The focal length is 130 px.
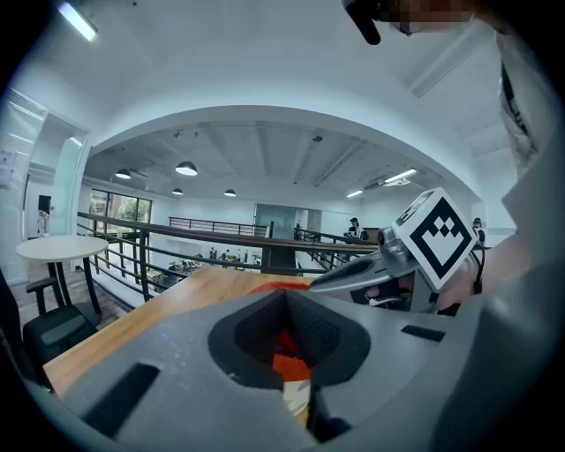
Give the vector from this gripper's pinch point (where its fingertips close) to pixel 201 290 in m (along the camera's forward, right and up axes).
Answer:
(0.444, -0.392, -0.272)

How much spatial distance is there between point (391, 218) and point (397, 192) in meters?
1.131

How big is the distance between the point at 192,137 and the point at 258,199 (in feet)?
12.858

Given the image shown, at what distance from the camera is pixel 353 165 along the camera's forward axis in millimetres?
4015

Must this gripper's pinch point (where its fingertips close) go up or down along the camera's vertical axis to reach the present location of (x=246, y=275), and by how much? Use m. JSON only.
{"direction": "down", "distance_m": 0.291}

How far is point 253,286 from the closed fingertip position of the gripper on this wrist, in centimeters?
67.3

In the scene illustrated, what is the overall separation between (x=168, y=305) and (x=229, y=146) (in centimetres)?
460.8

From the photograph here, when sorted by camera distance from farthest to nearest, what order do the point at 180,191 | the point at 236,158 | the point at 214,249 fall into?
1. the point at 214,249
2. the point at 180,191
3. the point at 236,158

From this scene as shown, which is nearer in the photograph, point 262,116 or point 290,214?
point 262,116

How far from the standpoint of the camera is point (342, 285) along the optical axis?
130 mm

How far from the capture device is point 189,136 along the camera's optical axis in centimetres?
304.3

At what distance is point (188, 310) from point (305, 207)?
21.153 ft

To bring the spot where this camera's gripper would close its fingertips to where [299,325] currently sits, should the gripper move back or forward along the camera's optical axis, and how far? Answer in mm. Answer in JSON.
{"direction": "back", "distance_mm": 24}

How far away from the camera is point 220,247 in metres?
7.097

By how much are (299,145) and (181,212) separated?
684.9 centimetres

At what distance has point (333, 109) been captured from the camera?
968 millimetres

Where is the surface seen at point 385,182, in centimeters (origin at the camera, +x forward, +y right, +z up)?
(353.2, 336.6, 132.5)

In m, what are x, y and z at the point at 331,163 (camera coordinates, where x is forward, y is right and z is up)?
(4.302, 1.797, 2.112)

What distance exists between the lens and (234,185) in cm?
633.5

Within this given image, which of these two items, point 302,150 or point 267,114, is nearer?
point 267,114

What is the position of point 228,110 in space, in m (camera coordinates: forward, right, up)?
(0.987, -0.495, 1.067)

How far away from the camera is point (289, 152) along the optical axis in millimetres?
4024

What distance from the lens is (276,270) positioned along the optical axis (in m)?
1.024

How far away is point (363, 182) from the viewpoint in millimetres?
5085

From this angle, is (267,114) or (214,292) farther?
(267,114)

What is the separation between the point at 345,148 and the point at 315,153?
941mm

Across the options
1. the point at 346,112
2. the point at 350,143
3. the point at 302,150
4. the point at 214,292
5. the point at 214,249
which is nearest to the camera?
the point at 214,292
